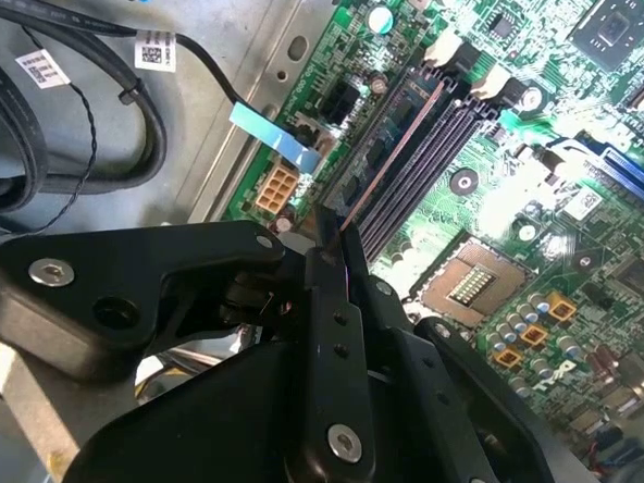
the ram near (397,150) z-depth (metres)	0.169
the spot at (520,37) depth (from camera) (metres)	0.155
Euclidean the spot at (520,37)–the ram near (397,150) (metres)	0.058
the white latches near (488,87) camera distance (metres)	0.147
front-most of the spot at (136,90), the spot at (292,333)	spot at (292,333)
